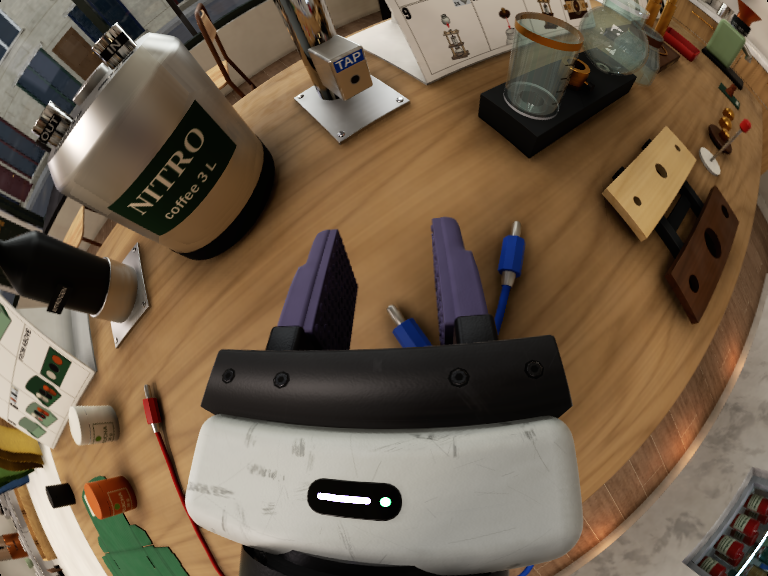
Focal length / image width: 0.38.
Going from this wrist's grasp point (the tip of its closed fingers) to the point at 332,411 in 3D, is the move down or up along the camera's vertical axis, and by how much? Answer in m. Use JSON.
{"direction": "down", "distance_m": 0.042}

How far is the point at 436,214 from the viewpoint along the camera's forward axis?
229mm

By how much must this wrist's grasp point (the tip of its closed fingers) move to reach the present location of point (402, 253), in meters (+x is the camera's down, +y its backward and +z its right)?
(-0.013, -0.095, 0.011)

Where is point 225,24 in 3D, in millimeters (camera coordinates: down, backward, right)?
(-1774, -1146, -1067)

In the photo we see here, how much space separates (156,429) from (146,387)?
48mm

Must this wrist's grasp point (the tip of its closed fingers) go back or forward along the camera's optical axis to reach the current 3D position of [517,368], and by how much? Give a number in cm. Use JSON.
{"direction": "back", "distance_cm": 7.2}

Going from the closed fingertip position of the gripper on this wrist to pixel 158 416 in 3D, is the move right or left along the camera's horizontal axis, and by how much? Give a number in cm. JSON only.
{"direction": "left", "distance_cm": 24.9}

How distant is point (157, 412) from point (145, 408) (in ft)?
0.048

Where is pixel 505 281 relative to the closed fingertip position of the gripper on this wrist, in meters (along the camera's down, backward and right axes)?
(0.010, -0.063, 0.083)

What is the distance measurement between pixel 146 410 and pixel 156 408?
0.013m

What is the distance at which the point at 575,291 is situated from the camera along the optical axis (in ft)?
0.639

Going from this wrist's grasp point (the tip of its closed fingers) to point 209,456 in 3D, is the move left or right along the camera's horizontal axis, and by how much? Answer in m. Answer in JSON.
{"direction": "left", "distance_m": 0.046}

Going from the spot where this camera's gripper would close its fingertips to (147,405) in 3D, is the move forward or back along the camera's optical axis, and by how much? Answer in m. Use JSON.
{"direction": "forward", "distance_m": 0.089}

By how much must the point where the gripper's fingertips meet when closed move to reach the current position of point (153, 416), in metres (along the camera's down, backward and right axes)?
(0.153, -0.088, -0.251)

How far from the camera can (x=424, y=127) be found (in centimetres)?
25.3

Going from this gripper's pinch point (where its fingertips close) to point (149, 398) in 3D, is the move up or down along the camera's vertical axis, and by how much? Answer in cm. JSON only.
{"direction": "down", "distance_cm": 13.4}

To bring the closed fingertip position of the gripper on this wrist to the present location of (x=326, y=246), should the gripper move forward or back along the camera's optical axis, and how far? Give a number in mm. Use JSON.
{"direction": "back", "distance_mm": 18}

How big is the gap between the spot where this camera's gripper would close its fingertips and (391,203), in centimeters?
12.2

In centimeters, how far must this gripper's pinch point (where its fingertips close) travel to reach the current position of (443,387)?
8.0

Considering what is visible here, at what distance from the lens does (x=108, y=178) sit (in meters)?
0.116
